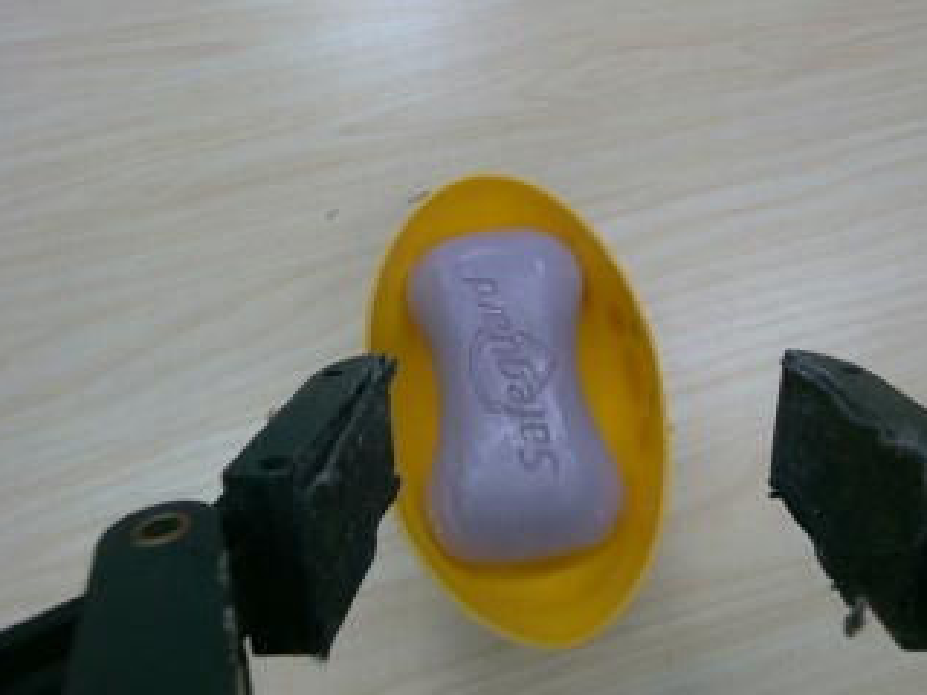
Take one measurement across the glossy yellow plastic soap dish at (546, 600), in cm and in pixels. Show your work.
Physical size: about 13.0 cm
Opposite edges: (482, 178), (564, 646)
Size in pixels = sqrt((564 - 482)^2 + (646 - 178)^2) = 475 px
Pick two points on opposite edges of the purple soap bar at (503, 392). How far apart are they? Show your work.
Physical size: about 8.9 cm
Opposite edges: (475, 237), (534, 556)
Size in pixels = sqrt((534 - 475)^2 + (556 - 237)^2) = 324 px
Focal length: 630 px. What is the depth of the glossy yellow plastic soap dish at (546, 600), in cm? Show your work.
Distance from the camera = focal length * physical size / size in pixels = 630 * 13.0 / 475 = 17.2 cm
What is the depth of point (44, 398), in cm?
21.3
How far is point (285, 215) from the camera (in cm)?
23.8
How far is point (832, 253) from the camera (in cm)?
24.3
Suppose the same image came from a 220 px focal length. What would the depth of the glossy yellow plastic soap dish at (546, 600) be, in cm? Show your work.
Distance from the camera = focal length * physical size / size in pixels = 220 * 13.0 / 475 = 6.0 cm
